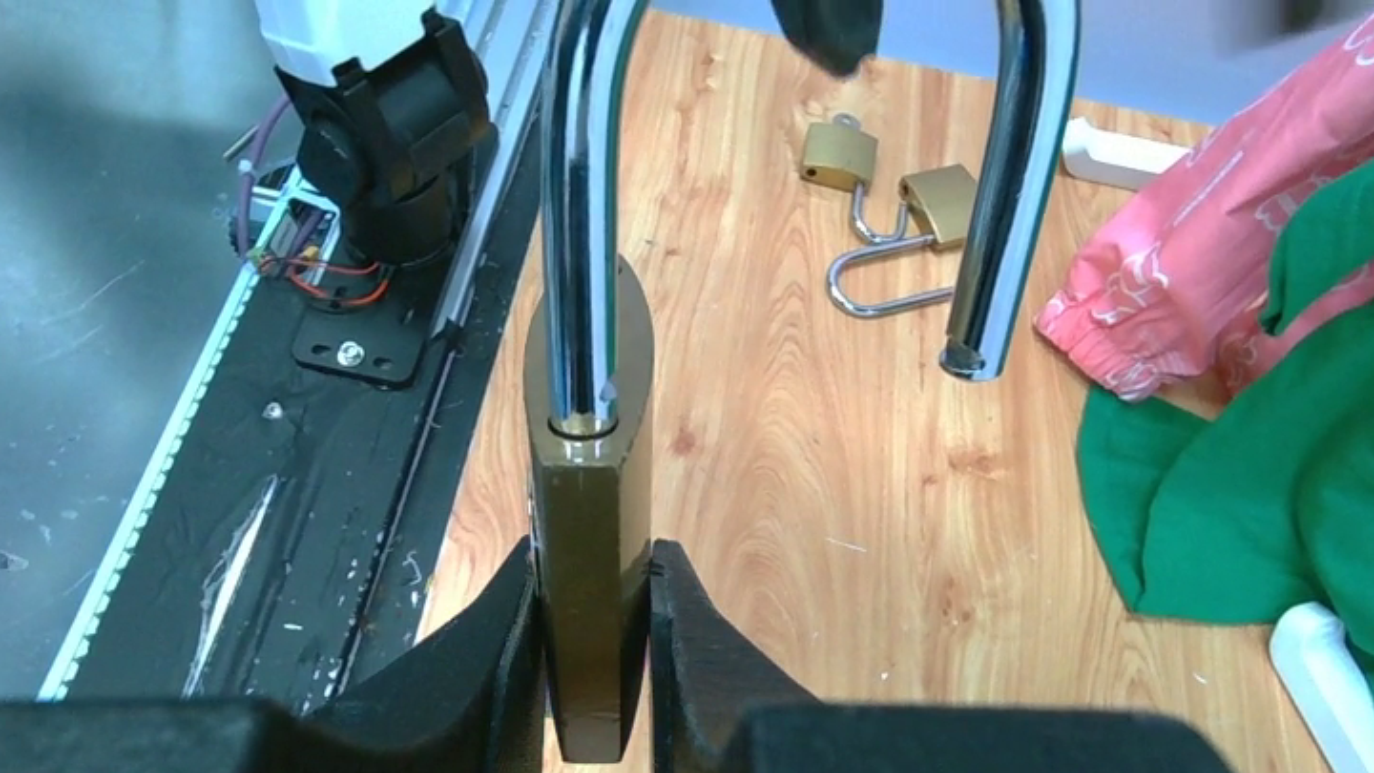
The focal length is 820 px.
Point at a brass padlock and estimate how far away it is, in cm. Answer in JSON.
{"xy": [840, 147], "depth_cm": 54.5}
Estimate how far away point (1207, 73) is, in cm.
61.9
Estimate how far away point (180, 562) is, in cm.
40.6
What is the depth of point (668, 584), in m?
0.12
